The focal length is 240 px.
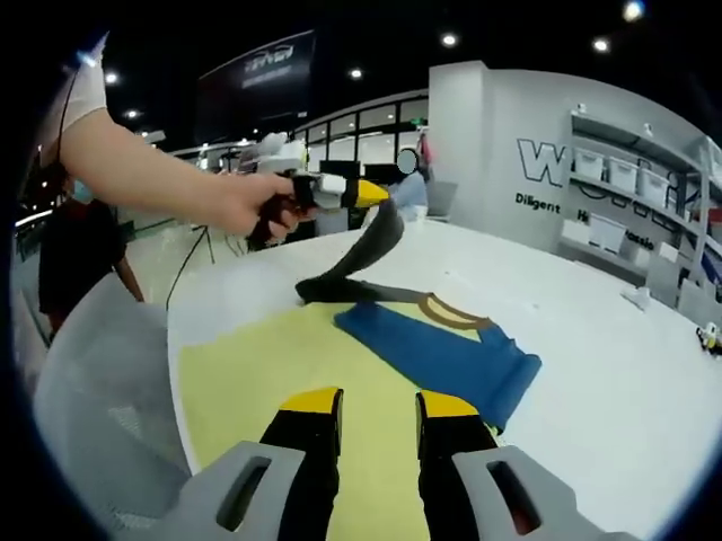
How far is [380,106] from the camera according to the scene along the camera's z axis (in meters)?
3.509

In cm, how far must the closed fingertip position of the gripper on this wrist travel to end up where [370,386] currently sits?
14.4

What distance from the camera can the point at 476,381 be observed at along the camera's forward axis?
250 millimetres

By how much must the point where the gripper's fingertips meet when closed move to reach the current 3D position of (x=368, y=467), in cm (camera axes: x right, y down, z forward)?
(-1.6, 10.7, 3.7)

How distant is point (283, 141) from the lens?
0.892 ft

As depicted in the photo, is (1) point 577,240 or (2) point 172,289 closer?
(2) point 172,289

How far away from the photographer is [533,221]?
82.10 inches

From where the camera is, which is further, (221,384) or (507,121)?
(507,121)

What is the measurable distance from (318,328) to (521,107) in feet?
9.568

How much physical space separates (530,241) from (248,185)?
2.681 m

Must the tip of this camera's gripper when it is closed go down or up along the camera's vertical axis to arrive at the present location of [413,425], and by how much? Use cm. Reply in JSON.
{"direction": "down", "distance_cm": 8.8}

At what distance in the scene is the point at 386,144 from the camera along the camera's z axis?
12.338 feet

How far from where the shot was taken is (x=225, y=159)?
534.3cm

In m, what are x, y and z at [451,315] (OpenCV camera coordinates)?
(0.132, 0.055, 0.388)

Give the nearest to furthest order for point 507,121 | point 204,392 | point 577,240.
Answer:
point 204,392
point 577,240
point 507,121

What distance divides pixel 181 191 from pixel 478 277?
0.596 m

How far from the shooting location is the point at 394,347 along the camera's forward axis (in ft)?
1.024

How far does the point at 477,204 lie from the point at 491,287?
225.7 cm

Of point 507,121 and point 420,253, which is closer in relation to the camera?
point 420,253

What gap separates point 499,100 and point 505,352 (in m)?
2.906

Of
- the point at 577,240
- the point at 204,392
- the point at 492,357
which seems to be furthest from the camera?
the point at 577,240

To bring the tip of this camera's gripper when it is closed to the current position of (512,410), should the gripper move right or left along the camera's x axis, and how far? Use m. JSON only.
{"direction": "right", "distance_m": 0.139}

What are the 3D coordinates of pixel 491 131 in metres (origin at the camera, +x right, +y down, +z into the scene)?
(1.314, -1.698, 2.044)

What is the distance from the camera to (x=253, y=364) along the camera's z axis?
27.2 centimetres

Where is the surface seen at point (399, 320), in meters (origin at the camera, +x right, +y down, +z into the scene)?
(0.041, 0.059, 0.369)

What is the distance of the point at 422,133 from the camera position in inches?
93.04

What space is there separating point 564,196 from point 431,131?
1.688 metres
